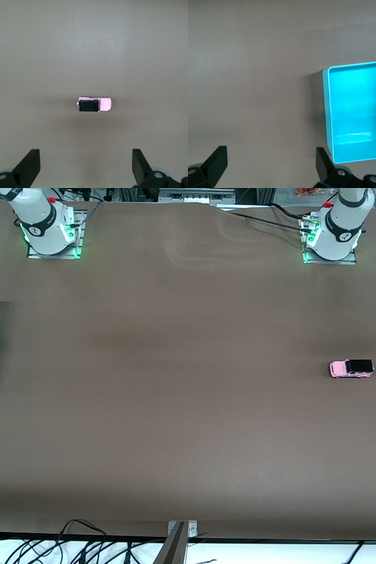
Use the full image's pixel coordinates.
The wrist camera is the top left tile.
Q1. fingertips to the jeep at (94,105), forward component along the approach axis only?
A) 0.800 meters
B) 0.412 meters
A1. B) 0.412 meters

